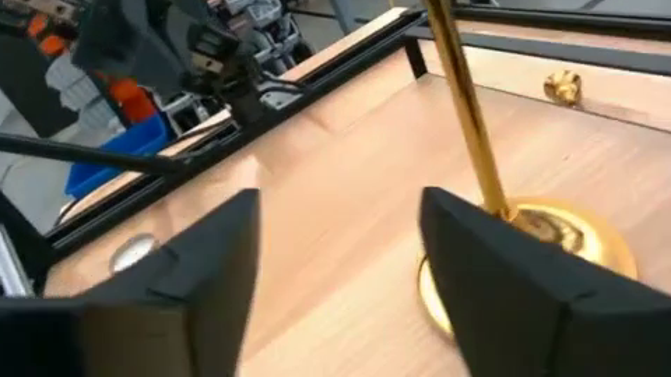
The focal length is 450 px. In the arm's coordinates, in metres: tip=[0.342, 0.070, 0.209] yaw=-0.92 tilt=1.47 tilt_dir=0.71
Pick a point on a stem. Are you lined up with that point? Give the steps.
Stem: pixel (448, 41)
Where the gripper would land if lowered straight down: (431, 359)
Gap right in the image ≈ 0.041 m
Gap up in the image ≈ 0.028 m
Image right, in the arm's axes = (cos(yaw), sin(yaw)) = (cos(-0.92), sin(-0.92)) = (0.606, -0.796)
Image up, in the arm's axes = (-sin(yaw), cos(yaw)) = (0.796, 0.606)
Move = gap right × image right + gap up × image up = 0.041 × (0.606, -0.796) + 0.028 × (0.796, 0.606) = (0.047, -0.016) m
New position = tip + move = (0.342, 0.070) + (0.047, -0.016) = (0.389, 0.054) m
Length of the move = √(0.047² + (-0.016)²) = 0.050 m
Lined up (within 0.02 m)? 0.050 ≥ 0.02, so no
